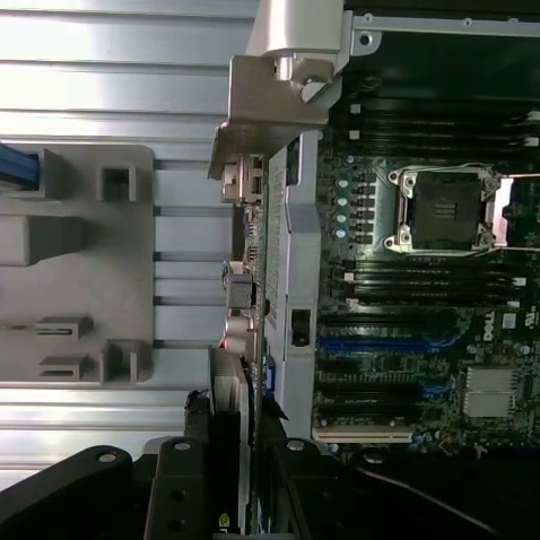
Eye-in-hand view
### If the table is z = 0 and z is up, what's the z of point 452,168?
Its height is 19 mm.

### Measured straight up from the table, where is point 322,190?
It's 18 mm up.

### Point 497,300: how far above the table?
It's 20 mm up.

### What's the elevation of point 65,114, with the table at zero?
It's 0 mm up.

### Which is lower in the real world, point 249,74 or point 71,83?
Point 71,83 is lower.

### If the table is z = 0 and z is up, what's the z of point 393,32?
Its height is 164 mm.

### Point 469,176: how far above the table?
It's 19 mm up.

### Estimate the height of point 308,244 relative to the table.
It's 169 mm up.

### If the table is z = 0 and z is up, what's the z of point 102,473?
It's 307 mm up.

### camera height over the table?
It's 394 mm up.

